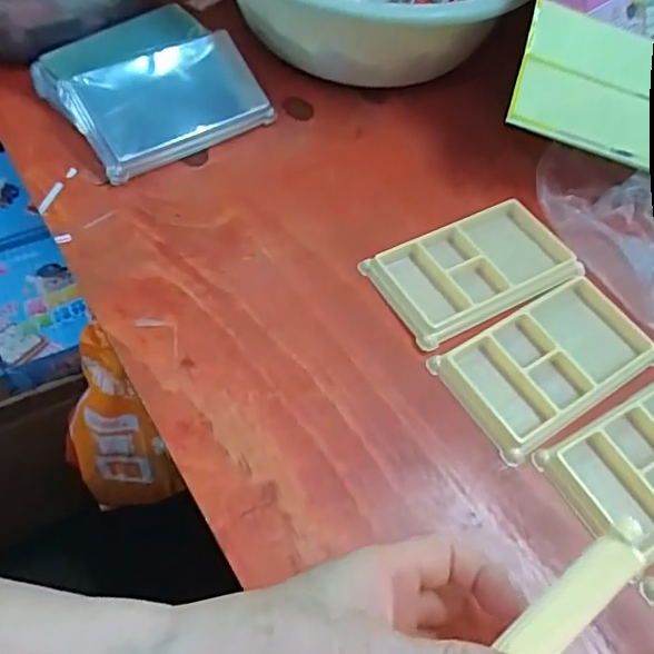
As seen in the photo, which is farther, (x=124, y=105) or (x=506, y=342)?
(x=124, y=105)

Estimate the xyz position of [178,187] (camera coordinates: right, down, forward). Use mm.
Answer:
(-109, -102, 456)

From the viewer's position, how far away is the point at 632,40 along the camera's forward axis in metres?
0.439

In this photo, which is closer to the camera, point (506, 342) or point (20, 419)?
point (506, 342)

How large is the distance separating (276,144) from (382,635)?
37.6 centimetres

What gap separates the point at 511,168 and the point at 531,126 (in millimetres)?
48

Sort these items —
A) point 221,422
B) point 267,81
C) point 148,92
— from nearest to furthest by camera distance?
point 221,422 < point 148,92 < point 267,81

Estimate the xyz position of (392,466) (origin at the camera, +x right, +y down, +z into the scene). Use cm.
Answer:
(3.7, 8.0, 35.5)

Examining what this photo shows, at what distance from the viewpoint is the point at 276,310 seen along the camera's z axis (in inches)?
15.96

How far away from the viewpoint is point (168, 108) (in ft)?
1.476

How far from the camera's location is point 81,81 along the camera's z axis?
1.409 feet

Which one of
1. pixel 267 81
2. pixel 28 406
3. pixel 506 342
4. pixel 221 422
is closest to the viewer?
pixel 221 422

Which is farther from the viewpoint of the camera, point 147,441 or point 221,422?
point 147,441

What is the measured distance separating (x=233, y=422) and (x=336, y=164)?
21.9 cm

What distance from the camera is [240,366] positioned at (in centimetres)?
38.1

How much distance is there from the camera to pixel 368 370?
385 mm

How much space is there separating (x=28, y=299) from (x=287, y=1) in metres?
0.451

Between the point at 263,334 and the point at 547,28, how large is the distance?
0.284 metres

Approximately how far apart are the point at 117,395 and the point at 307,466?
225 mm

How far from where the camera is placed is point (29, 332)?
68.3 centimetres

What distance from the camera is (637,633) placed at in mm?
321

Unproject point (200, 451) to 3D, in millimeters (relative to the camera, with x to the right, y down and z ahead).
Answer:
(-71, 69, 349)

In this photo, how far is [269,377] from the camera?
0.378m
